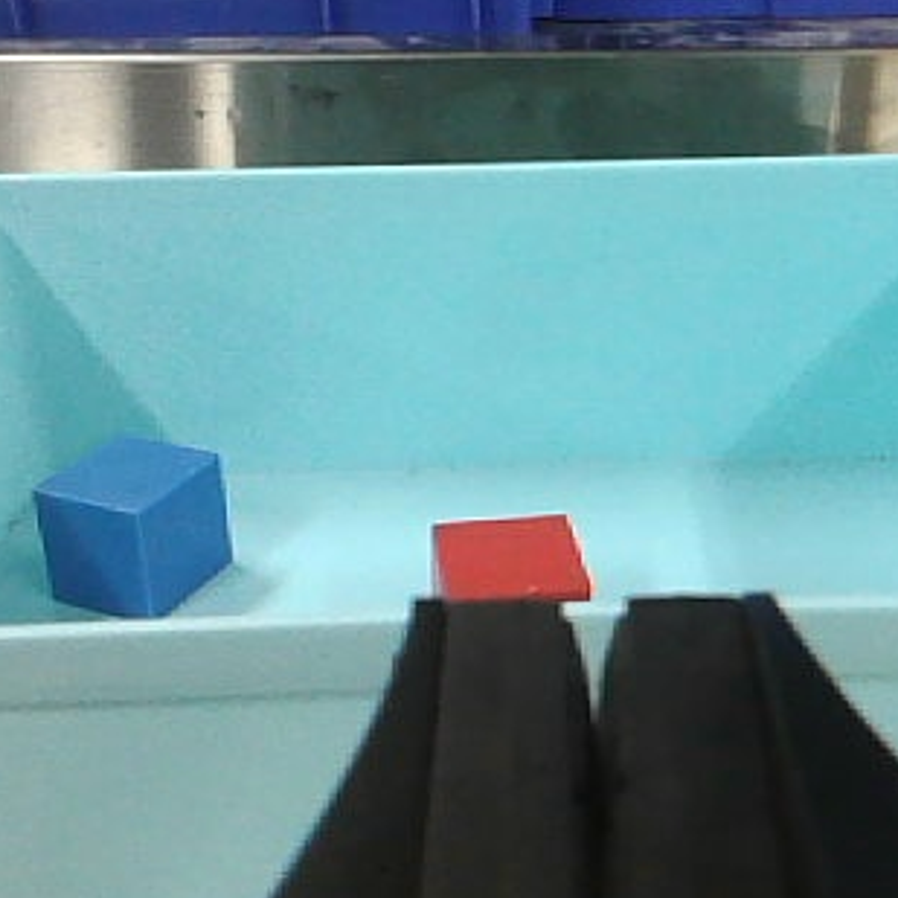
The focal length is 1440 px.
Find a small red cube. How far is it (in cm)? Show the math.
Position in the image: (510, 562)
Opposite edges: (434, 559), (582, 559)
Apparent size = 582 - 434 = 148 px
Real size: about 3.5 cm
Depth = focal length * real size / apparent size = 1440 * 3.5 / 148 = 34.1 cm
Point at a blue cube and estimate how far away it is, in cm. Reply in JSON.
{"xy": [129, 524], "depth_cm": 36.5}
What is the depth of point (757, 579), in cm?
39.0
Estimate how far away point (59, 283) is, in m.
0.428
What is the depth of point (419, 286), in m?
0.431
